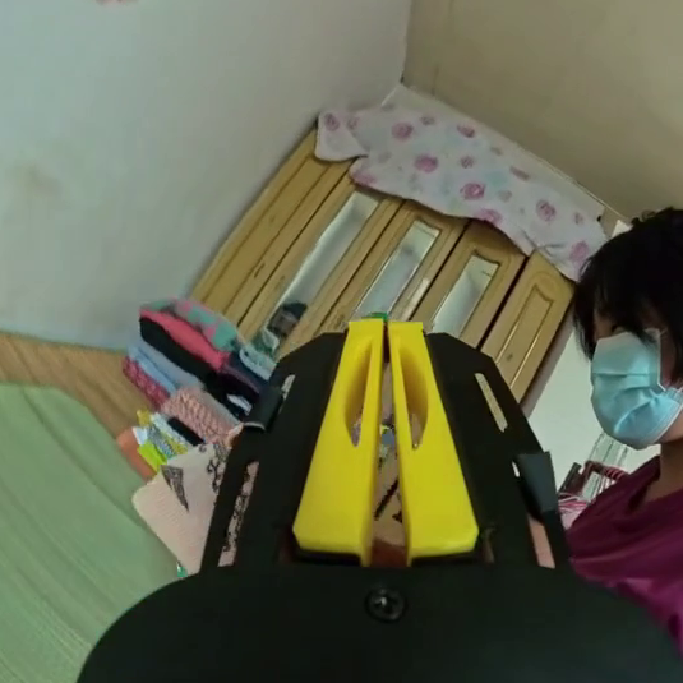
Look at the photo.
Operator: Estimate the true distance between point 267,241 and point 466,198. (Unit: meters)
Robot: 1.37
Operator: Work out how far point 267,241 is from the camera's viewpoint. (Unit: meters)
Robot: 2.35
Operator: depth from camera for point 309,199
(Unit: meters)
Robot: 2.38
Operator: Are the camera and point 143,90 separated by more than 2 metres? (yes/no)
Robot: no
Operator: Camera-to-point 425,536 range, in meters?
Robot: 0.06
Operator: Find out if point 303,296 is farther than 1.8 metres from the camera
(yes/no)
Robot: yes
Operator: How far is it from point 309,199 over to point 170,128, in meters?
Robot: 1.14
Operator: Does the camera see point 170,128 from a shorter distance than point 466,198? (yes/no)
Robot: yes
